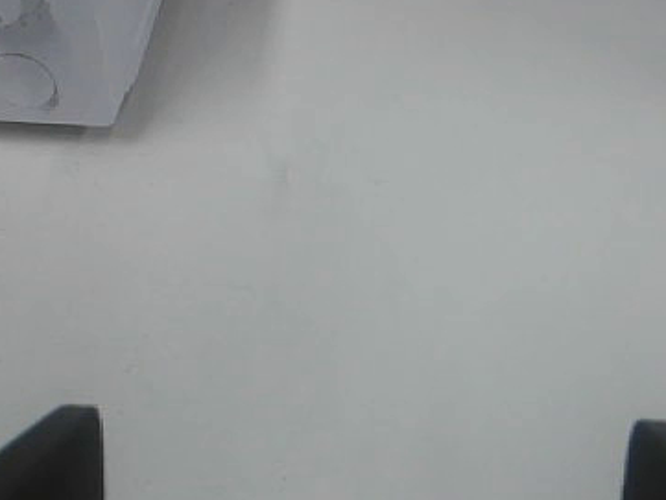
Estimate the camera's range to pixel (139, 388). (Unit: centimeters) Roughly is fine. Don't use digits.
Forty-two centimetres
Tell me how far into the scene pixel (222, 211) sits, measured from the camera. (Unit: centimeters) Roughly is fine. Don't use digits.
Forty-nine centimetres
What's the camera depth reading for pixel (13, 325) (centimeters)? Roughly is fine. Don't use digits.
Forty-four centimetres
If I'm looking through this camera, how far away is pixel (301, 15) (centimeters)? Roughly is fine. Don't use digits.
Sixty-two centimetres
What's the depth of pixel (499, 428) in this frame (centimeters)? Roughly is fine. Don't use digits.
Forty centimetres
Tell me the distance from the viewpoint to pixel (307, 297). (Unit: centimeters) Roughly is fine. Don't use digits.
Forty-five centimetres
